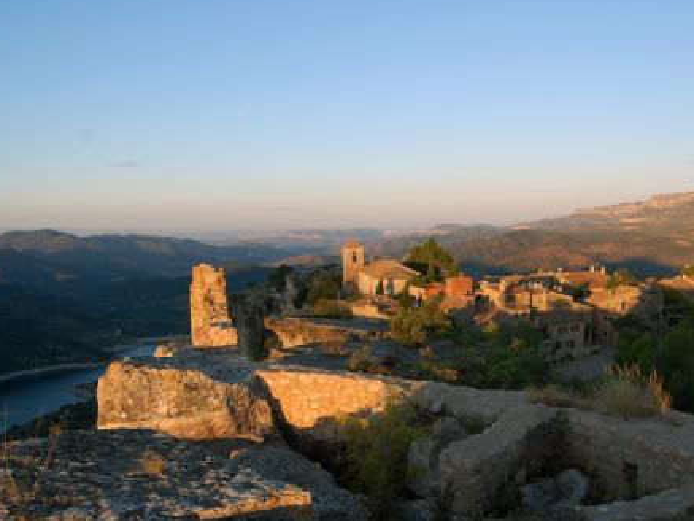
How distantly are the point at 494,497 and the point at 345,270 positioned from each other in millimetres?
42390

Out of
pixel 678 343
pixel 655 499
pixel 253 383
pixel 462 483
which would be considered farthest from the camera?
pixel 678 343

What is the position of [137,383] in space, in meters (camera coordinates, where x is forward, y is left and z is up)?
(6.82, 2.31, -1.36)

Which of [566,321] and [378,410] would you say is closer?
[378,410]

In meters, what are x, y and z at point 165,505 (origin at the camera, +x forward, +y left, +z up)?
(3.30, 0.97, -1.31)

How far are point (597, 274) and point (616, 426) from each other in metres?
54.6

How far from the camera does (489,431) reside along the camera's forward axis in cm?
674

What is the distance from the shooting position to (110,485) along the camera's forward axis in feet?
11.4

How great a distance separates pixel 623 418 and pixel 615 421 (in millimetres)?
198

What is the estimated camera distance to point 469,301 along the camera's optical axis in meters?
34.3

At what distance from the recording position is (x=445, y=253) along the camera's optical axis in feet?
156

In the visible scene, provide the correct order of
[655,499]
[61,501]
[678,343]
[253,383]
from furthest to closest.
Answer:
[678,343], [253,383], [655,499], [61,501]

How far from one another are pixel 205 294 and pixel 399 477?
357 inches

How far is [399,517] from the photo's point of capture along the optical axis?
5.40 m

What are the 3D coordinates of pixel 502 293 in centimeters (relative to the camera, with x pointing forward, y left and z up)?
(3832, -946, -201)

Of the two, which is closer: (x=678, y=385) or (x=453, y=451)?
(x=453, y=451)

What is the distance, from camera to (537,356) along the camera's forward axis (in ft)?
46.9

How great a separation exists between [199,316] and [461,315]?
60.3ft

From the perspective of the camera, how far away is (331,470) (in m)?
7.45

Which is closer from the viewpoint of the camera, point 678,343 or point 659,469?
point 659,469

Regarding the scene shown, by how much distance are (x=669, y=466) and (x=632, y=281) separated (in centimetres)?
4578

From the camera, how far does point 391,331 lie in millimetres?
19179

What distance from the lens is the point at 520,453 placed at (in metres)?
6.58
